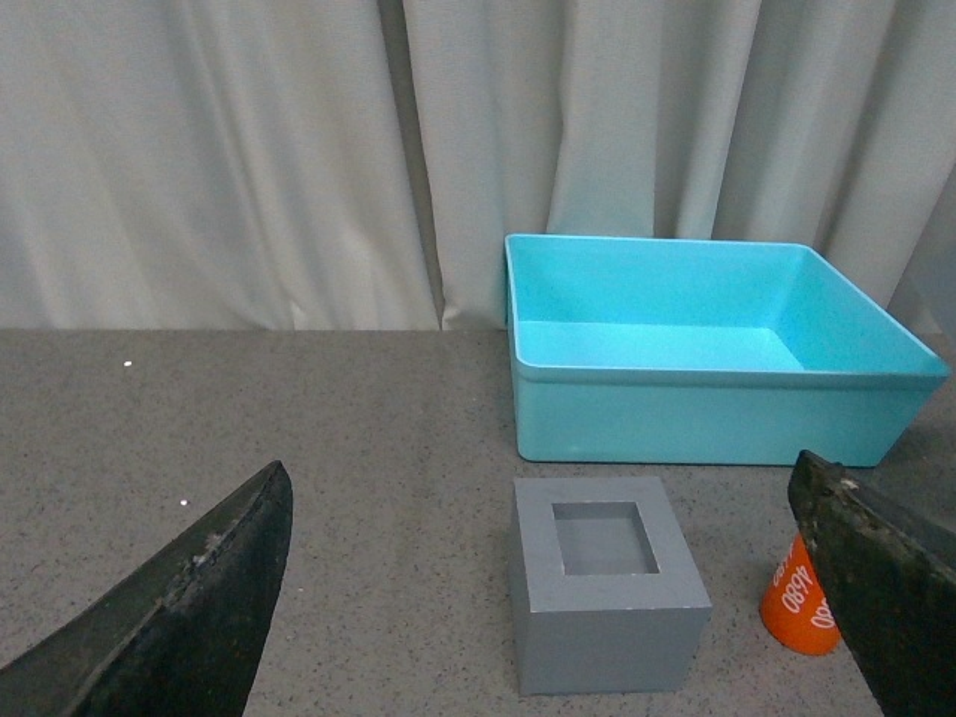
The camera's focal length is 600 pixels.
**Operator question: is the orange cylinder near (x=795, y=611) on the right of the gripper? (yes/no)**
Yes

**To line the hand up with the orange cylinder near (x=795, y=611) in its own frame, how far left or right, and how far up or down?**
It's 0.175 m to the right and 0.227 m down.

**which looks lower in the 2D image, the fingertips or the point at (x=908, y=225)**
The fingertips are lower in the 2D image.

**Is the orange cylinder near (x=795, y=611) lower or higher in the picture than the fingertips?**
In the picture, the orange cylinder near (x=795, y=611) appears lower than the fingertips.

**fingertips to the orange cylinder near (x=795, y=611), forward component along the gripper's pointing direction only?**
Something like 0.147 m.

